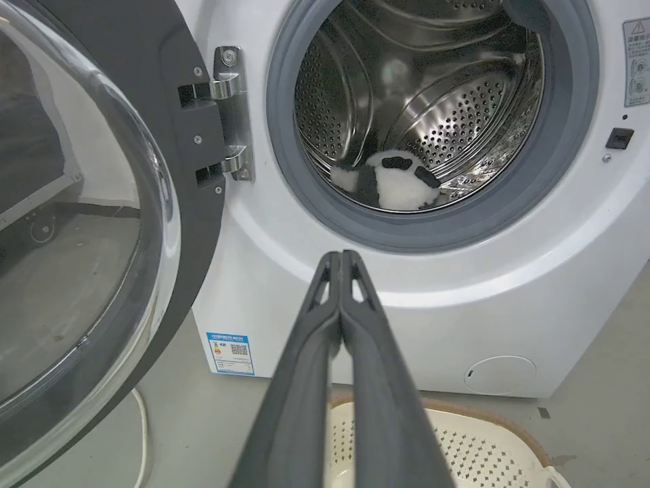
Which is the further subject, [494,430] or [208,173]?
[494,430]

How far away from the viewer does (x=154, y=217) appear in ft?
0.78

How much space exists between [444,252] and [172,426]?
1.742 feet

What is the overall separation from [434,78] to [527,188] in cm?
40.0

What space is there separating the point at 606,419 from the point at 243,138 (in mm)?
787

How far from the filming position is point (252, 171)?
1.369 ft

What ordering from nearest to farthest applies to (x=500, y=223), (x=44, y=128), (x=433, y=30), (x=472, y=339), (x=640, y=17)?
(x=44, y=128) → (x=640, y=17) → (x=500, y=223) → (x=472, y=339) → (x=433, y=30)

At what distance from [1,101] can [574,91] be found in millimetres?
471

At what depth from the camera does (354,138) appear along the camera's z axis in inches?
30.01

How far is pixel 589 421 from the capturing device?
56.5 cm

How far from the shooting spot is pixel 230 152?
39.2cm

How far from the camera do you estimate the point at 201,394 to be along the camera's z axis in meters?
0.61

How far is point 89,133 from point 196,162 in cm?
11.6

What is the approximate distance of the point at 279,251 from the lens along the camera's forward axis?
47.2cm

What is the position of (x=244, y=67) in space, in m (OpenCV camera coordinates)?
(-0.085, -0.186, 0.359)

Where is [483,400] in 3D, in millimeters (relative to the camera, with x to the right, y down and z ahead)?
(299, 294, 598)

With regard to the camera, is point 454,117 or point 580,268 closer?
point 580,268

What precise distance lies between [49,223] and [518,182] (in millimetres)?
482

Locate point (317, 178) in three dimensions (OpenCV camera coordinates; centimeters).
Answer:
(-1.0, -8.5, 43.9)

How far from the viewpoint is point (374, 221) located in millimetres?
471

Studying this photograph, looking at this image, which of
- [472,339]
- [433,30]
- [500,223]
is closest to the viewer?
[500,223]

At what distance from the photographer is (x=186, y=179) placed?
1.082ft
